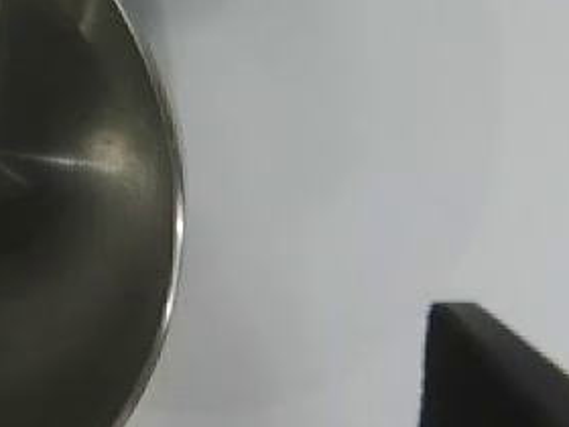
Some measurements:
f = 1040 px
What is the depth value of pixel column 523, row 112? 350 mm
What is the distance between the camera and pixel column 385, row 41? 353 mm
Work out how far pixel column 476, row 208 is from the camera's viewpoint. 355 mm
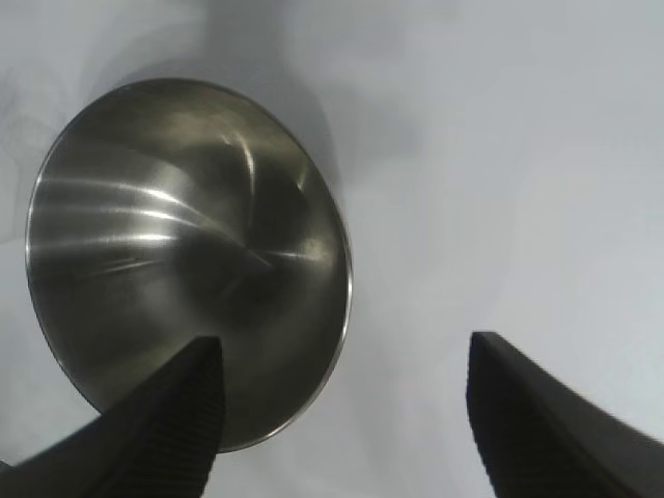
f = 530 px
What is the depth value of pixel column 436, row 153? 350 mm
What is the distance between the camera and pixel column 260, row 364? 358 mm
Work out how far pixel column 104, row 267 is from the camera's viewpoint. 358 mm
